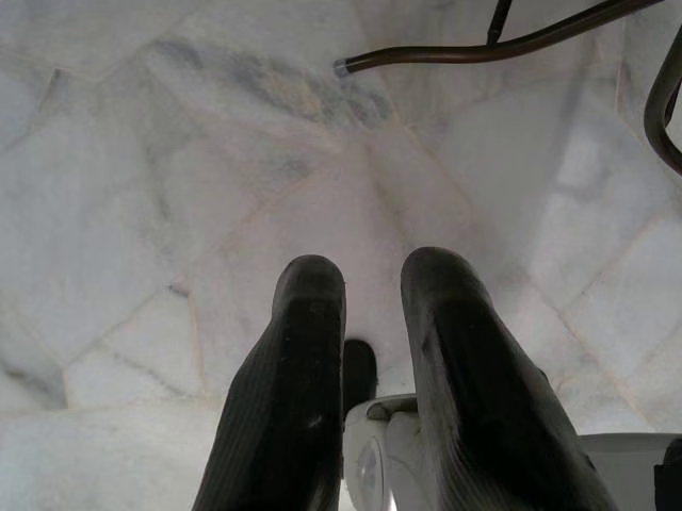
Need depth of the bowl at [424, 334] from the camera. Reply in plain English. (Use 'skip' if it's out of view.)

skip

